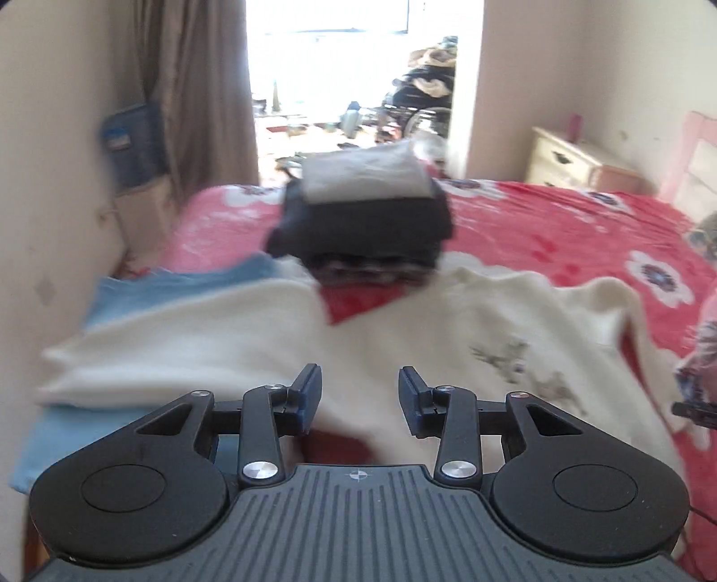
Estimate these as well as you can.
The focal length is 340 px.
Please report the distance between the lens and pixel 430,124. Depth: 205 cm.
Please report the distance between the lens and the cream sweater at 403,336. Depth: 47 cm.
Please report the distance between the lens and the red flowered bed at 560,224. Depth: 80 cm.
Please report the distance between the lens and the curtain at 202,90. Depth: 128 cm.
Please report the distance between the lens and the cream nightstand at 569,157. Depth: 135 cm.
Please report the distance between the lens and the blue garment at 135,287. Depth: 34 cm.
